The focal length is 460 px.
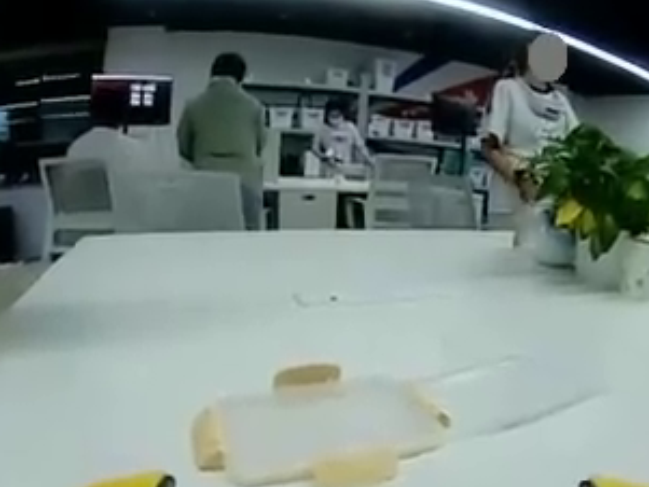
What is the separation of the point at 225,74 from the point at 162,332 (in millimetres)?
2350

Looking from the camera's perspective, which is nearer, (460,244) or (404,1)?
(460,244)

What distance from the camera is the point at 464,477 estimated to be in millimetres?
284

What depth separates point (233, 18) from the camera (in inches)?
199.94

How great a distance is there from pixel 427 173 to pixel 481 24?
3.313 meters

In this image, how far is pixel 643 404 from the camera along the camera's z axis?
0.359 m

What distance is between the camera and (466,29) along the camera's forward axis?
5305 millimetres

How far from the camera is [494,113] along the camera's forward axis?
5.596ft

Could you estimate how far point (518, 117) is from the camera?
166.0 centimetres

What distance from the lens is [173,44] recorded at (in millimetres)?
5010

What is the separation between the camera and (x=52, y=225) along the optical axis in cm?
221.2

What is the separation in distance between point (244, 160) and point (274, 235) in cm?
144.2

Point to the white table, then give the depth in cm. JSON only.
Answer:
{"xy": [128, 363], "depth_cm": 44.1}

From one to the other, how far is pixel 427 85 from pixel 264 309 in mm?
6086

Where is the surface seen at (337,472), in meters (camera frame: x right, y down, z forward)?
(0.006, 0.159, 0.287)

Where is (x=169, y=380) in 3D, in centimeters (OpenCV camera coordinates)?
(-15.5, 13.1, 41.4)

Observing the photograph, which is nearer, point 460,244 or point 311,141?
point 460,244
